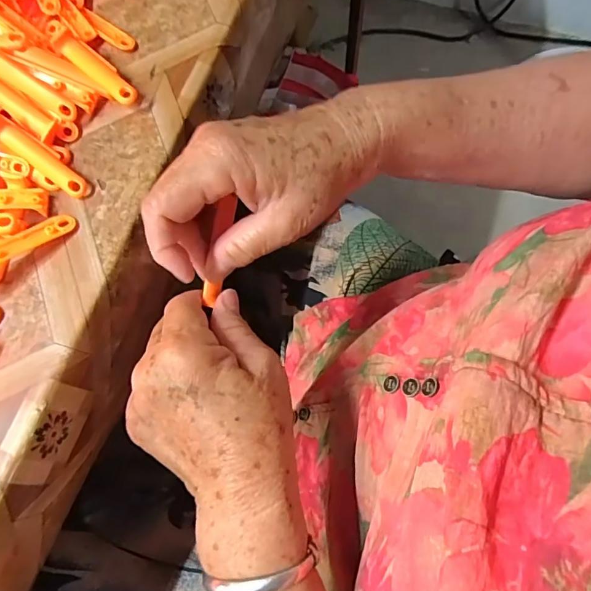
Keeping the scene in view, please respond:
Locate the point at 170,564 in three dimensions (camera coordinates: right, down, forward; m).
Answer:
(-0.112, 0.239, 0.380)

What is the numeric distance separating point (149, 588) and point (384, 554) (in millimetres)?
276

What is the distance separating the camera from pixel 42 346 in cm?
27.4

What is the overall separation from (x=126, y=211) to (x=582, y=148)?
293 mm

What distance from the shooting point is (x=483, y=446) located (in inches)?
6.81

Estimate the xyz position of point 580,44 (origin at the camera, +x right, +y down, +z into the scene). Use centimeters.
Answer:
(83.9, -73.5, 137.9)

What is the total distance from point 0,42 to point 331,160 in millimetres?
267

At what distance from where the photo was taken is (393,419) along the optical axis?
0.844 feet

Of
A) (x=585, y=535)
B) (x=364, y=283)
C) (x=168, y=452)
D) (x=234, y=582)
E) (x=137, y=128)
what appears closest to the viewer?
(x=585, y=535)

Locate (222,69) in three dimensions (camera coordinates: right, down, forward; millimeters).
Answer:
(-57, -176, 357)

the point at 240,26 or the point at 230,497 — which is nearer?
the point at 230,497

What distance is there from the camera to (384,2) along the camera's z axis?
1.51 m

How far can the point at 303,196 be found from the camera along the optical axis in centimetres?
22.9

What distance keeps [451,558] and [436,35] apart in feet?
5.21

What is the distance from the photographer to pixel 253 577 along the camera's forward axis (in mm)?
193

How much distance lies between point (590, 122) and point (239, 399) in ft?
0.85

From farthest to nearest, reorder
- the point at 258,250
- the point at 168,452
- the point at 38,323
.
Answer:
the point at 38,323
the point at 258,250
the point at 168,452

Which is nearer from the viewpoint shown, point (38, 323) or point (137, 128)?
point (38, 323)

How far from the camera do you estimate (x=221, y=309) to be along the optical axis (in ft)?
0.83

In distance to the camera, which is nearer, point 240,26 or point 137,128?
point 137,128

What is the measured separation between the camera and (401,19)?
1.46m

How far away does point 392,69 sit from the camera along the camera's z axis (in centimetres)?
144.8

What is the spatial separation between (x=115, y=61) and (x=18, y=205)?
0.14m
